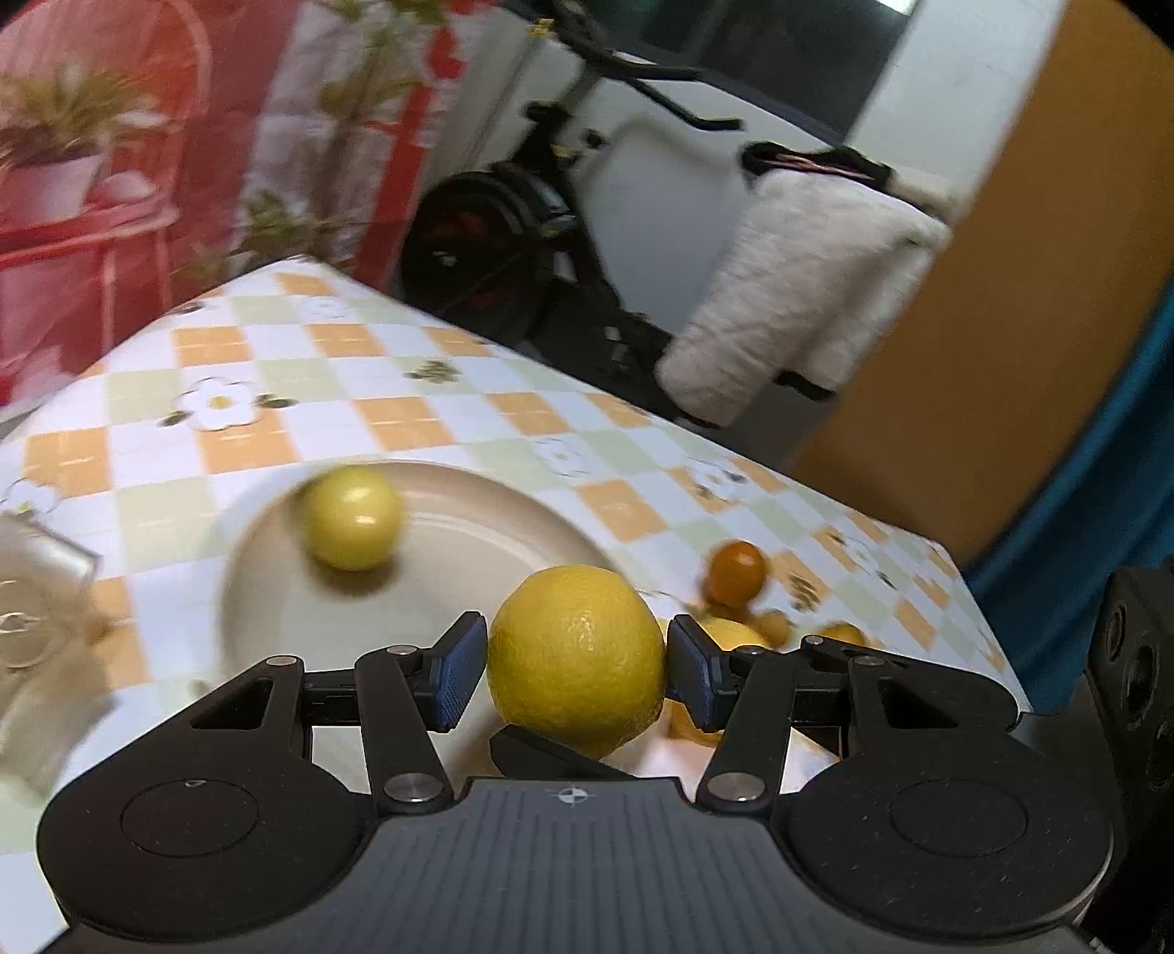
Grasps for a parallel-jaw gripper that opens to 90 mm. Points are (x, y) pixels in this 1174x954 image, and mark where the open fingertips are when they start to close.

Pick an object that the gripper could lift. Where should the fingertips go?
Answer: [[696, 555], [753, 622]]

